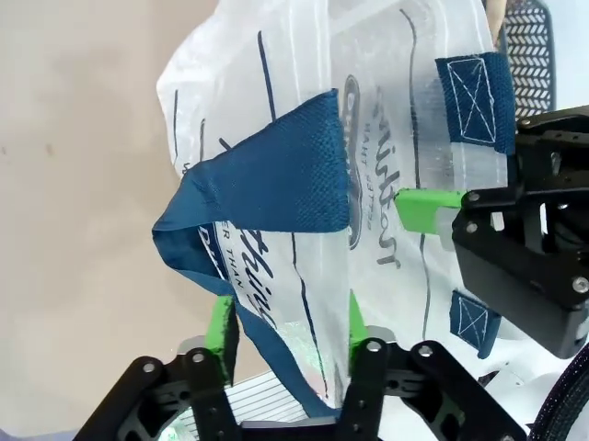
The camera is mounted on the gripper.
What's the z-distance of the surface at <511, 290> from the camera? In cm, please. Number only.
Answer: 9.0
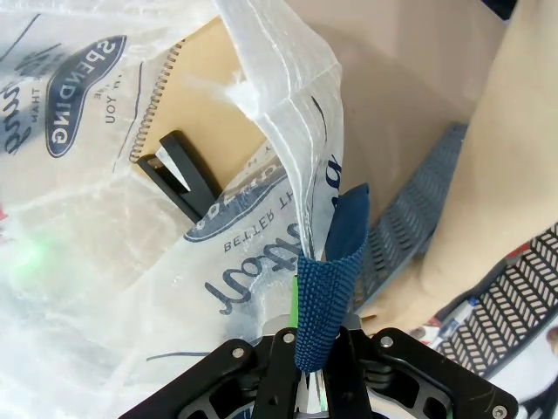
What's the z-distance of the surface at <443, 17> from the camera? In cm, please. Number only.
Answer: 27.6
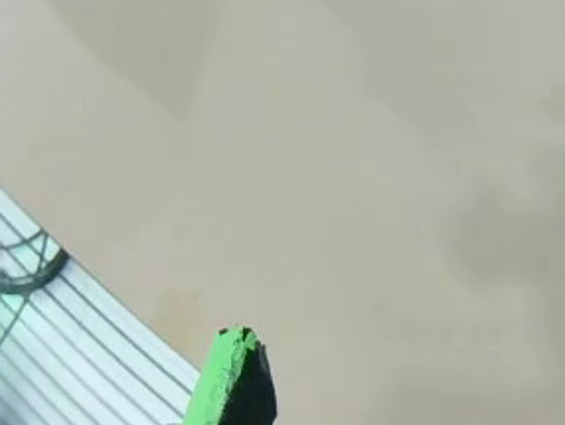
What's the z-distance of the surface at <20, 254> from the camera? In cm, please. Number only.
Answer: 80.1
